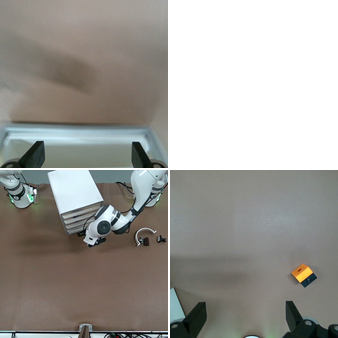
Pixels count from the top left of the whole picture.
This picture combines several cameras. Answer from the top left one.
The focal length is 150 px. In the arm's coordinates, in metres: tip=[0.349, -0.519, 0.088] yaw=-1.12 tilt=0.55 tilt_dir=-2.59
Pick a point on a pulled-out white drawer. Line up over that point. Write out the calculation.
Pulled-out white drawer: pixel (76, 129)
Spot straight below the gripper: (87, 95)
Error right in the picture: about -0.023 m
Error up in the picture: about -0.070 m
Picture right, in the arm's axes = (cos(yaw), sin(yaw)) = (cos(-1.12), sin(-1.12)) = (0.436, -0.900)
Picture up, in the arm's axes = (-sin(yaw), cos(yaw)) = (0.900, 0.436)
Move = error right * picture right + error up * picture up = -0.023 * (0.436, -0.900) + (-0.070) * (0.900, 0.436) = (-0.073, -0.010) m
New position = tip + move = (0.349, -0.519) + (-0.073, -0.010) = (0.276, -0.529) m
Length of the move = sqrt((-0.073)^2 + (-0.010)^2) = 0.074 m
Lined up to begin with (within 0.02 m)? 0.074 >= 0.02, so no
